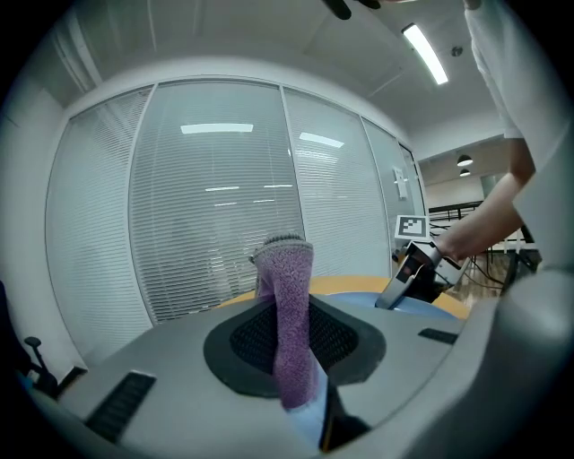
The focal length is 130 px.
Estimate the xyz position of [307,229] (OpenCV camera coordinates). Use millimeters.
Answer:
(120, 9, 911)

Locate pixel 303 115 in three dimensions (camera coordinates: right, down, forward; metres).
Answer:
(0.123, -0.989, 0.983)

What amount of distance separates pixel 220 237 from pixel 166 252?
32.3cm

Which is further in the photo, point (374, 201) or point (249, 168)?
point (374, 201)

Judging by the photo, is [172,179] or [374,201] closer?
[172,179]

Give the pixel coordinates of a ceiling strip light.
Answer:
(425, 52)

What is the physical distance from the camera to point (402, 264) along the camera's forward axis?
0.186 meters

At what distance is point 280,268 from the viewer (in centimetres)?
8.3

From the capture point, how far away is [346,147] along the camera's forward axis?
3.780ft

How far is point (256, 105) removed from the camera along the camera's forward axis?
2.713 feet

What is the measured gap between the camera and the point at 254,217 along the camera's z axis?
0.803 metres

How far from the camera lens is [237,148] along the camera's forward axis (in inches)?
30.30

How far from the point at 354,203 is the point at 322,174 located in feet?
1.323

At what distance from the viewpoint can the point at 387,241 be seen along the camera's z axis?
132.7cm

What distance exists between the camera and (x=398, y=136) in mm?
1841

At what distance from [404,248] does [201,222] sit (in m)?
0.849

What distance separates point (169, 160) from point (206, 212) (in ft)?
1.332

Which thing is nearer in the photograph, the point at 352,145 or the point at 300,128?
the point at 300,128
